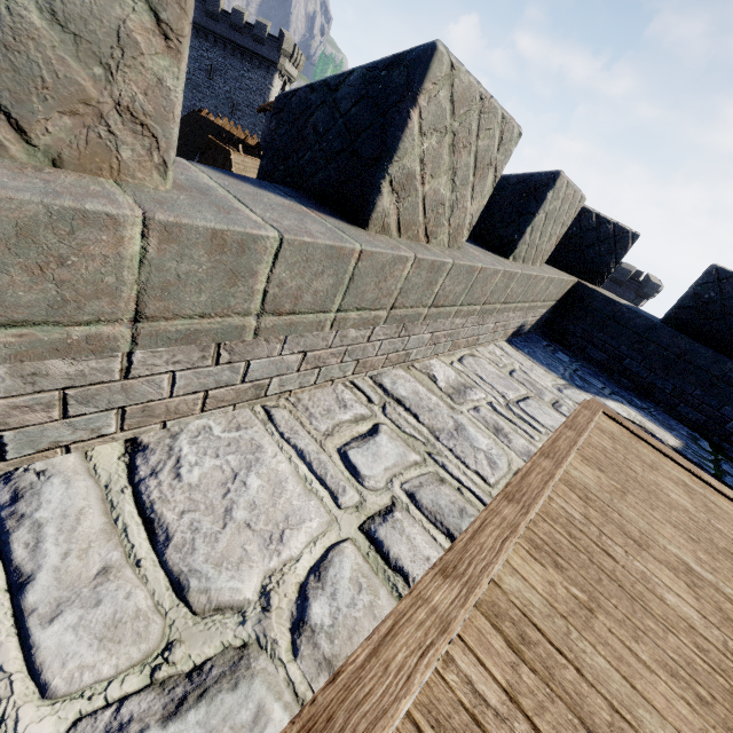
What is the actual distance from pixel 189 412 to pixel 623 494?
3316 mm

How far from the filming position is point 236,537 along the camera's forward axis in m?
1.48

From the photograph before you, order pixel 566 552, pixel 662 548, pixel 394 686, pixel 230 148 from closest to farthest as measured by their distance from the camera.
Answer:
1. pixel 394 686
2. pixel 566 552
3. pixel 662 548
4. pixel 230 148

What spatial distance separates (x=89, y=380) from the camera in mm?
1361

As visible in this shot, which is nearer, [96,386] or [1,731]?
[1,731]

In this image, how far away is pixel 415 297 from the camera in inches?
104

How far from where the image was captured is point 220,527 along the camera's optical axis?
149 centimetres

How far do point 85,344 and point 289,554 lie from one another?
3.61 feet

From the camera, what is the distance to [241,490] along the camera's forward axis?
166 centimetres

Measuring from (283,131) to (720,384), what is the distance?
6369 mm

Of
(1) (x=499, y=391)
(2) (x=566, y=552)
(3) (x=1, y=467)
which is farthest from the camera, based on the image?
(1) (x=499, y=391)

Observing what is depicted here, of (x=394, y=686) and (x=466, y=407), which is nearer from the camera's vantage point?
(x=394, y=686)

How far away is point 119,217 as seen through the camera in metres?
1.10

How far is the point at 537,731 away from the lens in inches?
53.1

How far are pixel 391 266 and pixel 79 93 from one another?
1515 mm

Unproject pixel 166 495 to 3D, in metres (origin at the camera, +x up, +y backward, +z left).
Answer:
(-0.53, -1.51, 0.82)

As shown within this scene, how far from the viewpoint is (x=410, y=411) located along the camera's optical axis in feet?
9.01

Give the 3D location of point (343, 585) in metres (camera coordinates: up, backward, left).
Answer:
(-0.89, -1.49, 0.10)

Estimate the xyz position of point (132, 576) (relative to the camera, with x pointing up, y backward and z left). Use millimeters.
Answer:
(-711, -1239, 792)

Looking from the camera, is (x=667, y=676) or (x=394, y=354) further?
(x=394, y=354)

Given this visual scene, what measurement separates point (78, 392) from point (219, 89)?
183ft

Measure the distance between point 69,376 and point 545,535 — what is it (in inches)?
99.9

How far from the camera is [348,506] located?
1.82 meters
